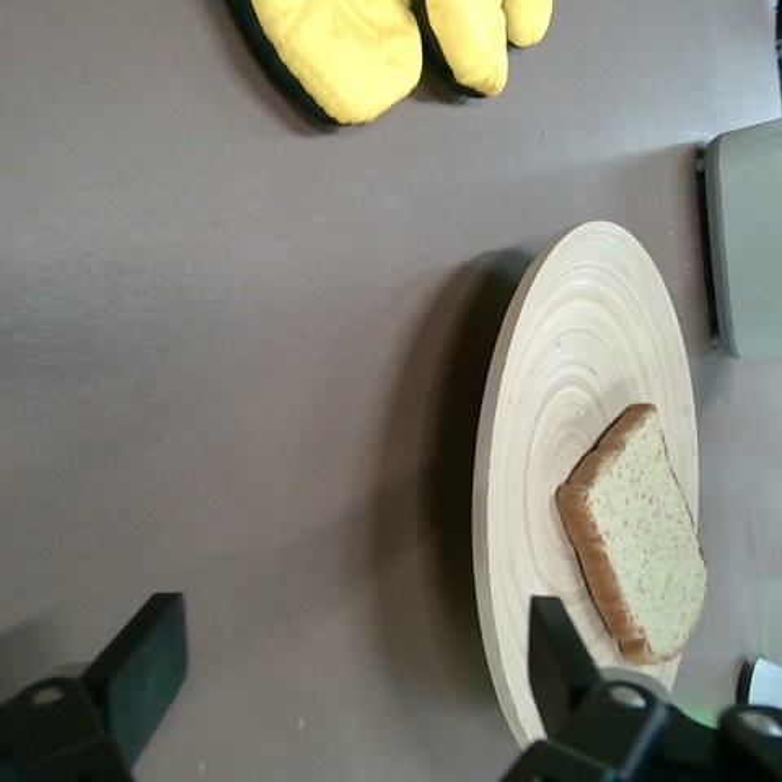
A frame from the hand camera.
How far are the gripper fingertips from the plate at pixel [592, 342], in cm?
27.3 centimeters.
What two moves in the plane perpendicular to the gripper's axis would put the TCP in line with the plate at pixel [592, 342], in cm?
12.9 centimeters to the right; 7.6 centimeters up.
